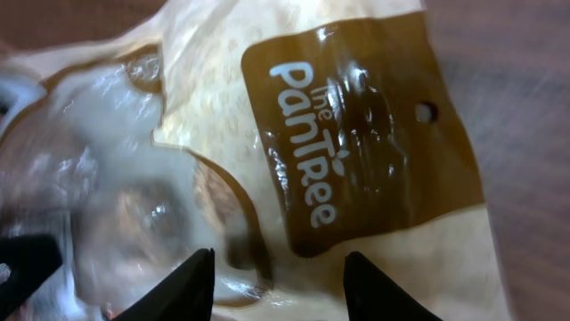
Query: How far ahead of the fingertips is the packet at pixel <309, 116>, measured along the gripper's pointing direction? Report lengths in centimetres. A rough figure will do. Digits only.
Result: 3
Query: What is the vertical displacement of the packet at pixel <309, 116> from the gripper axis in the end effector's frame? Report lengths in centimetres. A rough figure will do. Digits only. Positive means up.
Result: 4
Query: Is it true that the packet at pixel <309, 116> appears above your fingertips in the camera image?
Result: Yes
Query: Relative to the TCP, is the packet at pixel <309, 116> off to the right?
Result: Yes
